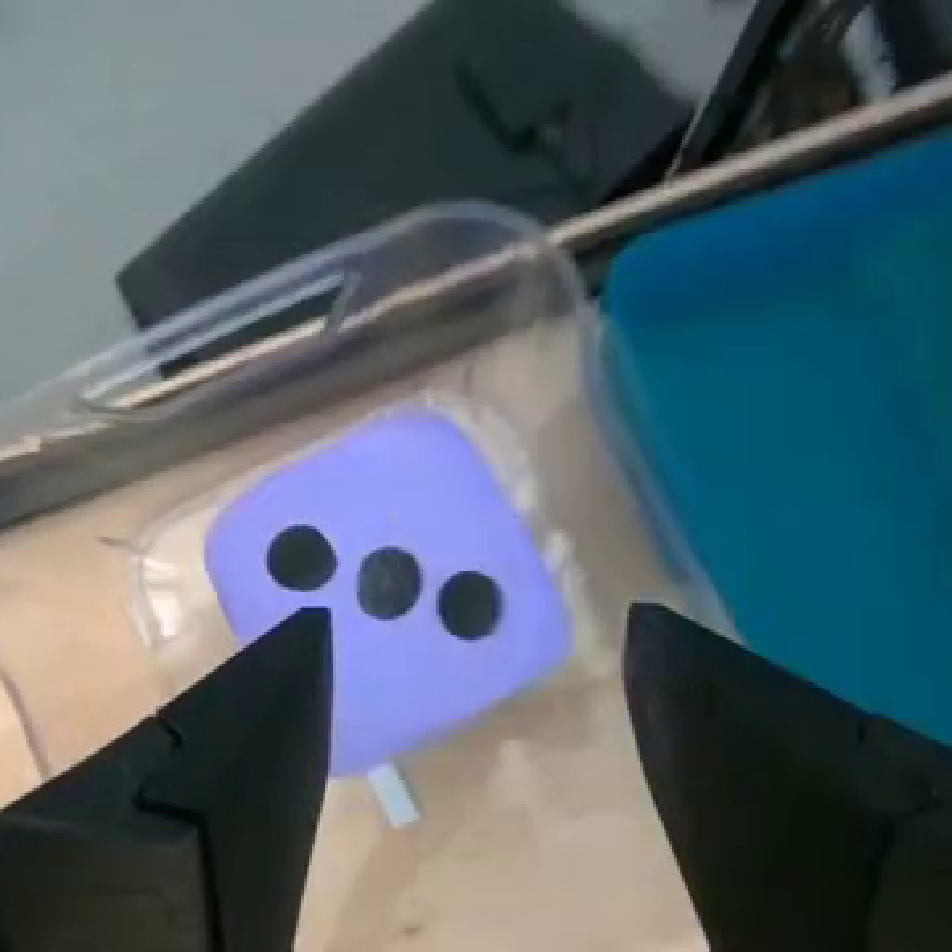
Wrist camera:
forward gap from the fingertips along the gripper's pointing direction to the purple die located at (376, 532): 10 centimetres
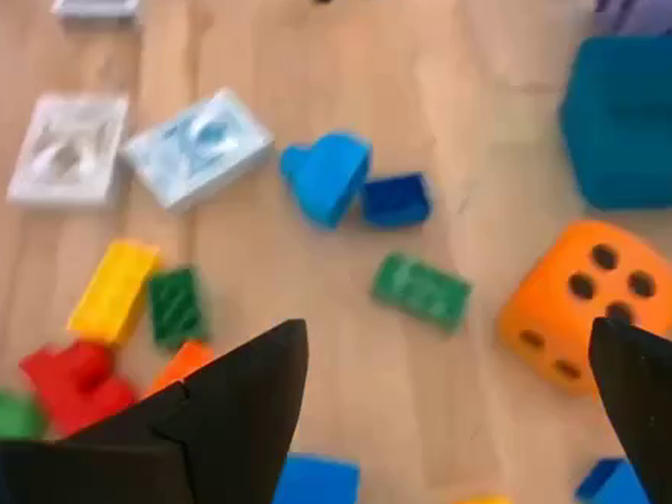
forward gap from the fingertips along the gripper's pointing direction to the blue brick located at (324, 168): 26 centimetres
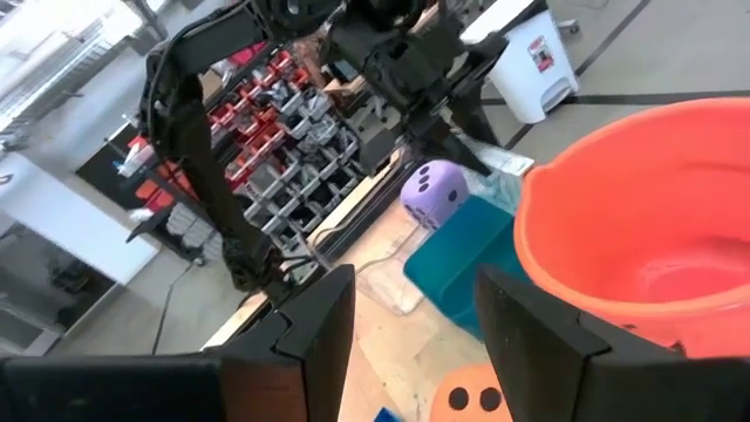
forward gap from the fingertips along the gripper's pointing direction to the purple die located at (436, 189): 38 centimetres
